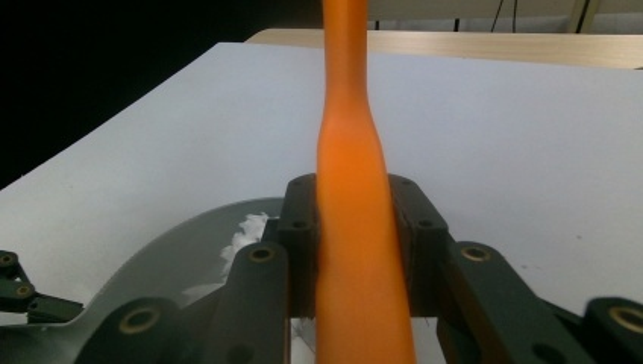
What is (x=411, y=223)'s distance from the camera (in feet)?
0.257

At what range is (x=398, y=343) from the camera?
0.067m

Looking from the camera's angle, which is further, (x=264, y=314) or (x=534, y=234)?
(x=534, y=234)

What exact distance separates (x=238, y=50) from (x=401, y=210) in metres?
0.491

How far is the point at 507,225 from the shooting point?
0.196 metres

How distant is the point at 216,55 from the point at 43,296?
42.0 centimetres

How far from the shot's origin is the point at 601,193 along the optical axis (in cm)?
19.6

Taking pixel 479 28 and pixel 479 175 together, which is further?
pixel 479 28

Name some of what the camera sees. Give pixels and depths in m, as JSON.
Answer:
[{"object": "orange handle", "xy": [352, 152], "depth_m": 0.107}]

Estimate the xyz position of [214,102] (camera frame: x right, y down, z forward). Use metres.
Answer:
(-0.130, -0.097, 0.403)

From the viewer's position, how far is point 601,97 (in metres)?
0.251

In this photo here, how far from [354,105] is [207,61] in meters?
0.450

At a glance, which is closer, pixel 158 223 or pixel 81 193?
pixel 158 223

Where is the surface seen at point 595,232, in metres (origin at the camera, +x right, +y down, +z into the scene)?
(0.152, 0.028, 0.181)

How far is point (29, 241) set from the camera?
0.979ft

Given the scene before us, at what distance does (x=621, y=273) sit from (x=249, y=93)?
1.201 feet

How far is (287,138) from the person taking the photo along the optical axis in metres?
0.312

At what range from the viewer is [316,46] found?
486 millimetres
